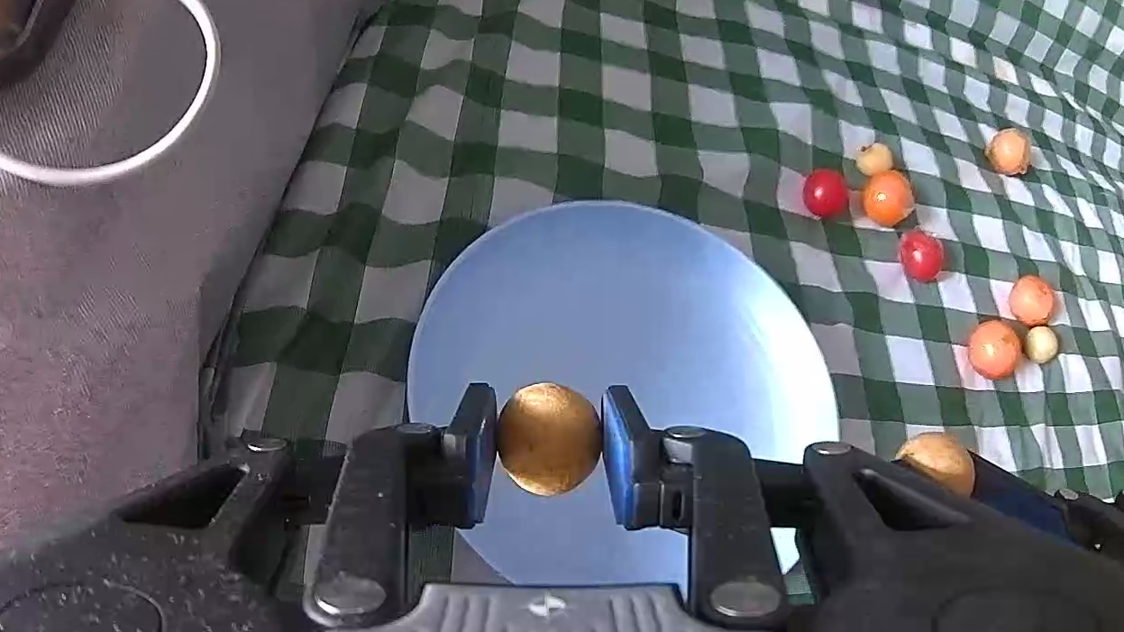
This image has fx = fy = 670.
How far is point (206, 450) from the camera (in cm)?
21.9
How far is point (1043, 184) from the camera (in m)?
0.48
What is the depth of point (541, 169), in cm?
34.7
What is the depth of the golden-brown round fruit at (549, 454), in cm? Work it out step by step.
Real size ≈ 2.4 cm
Opposite edges: (549, 382), (549, 496)
Apparent size = 496 - 382 = 114 px
Distance = focal length · real size / apparent size = 670 · 2.4 / 114 = 14.1 cm
